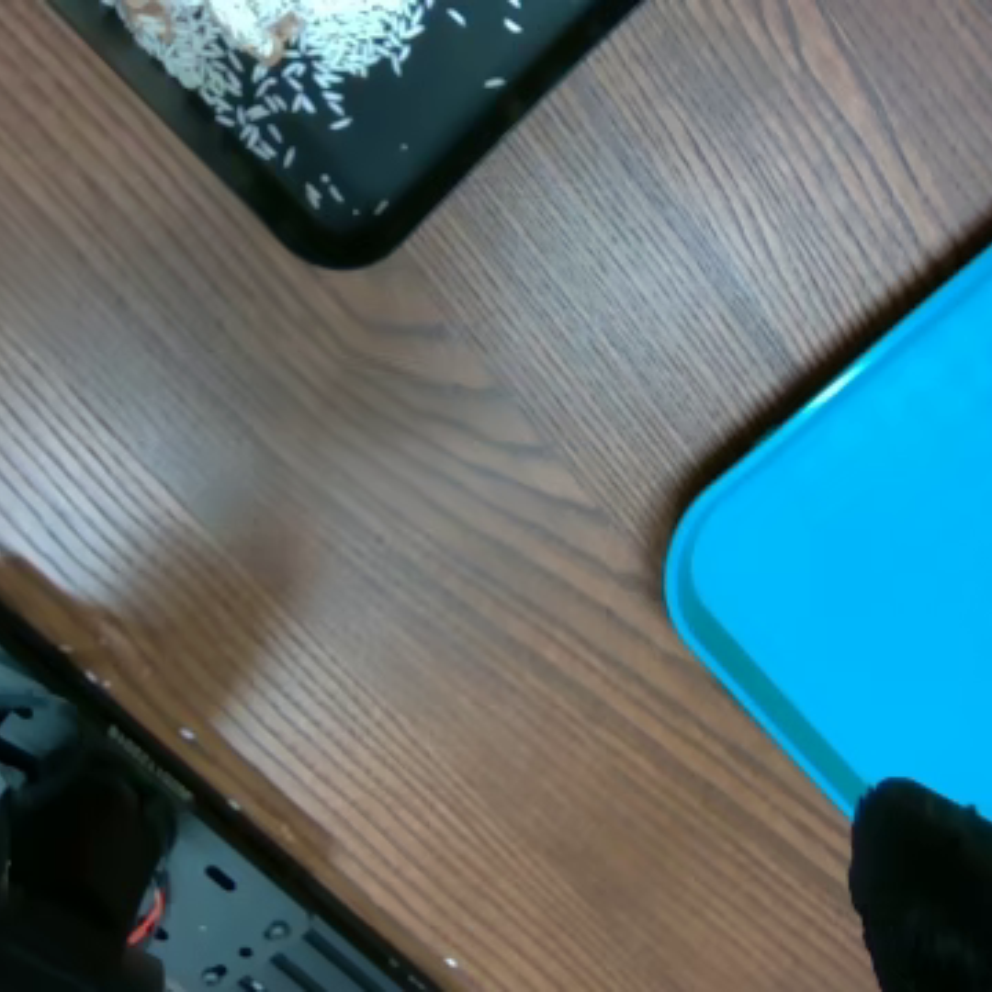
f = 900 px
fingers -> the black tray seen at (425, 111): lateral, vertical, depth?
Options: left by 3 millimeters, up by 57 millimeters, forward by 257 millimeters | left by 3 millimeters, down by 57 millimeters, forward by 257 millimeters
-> left by 3 millimeters, up by 57 millimeters, forward by 257 millimeters
